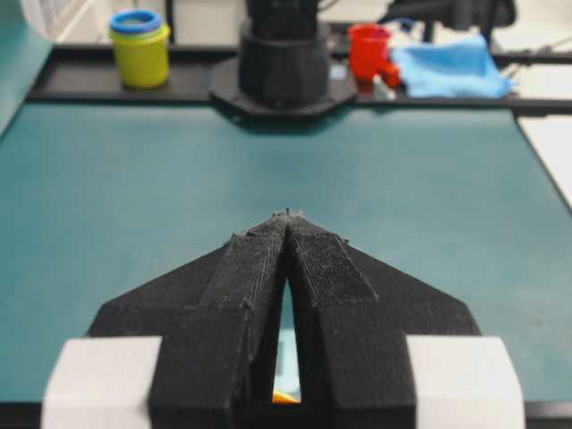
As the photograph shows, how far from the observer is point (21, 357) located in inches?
12.30

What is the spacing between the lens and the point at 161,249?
0.378 metres

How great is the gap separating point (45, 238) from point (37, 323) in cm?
7.7

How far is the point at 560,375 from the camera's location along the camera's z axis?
30.3cm

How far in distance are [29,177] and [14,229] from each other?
0.205 feet

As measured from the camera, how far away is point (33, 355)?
31.4 cm

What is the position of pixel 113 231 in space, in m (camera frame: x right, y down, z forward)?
(-0.112, 0.015, 0.393)

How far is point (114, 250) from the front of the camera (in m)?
0.378

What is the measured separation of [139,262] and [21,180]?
5.59 inches

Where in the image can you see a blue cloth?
[451,67]

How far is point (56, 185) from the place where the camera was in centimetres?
43.5

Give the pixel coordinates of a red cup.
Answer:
(370,53)

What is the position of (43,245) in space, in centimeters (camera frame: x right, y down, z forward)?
(-15.7, 2.3, 38.3)

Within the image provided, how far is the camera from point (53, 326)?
1.078 feet

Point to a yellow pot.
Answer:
[140, 48]

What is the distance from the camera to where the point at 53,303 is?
0.343 meters

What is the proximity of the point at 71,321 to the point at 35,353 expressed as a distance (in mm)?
26
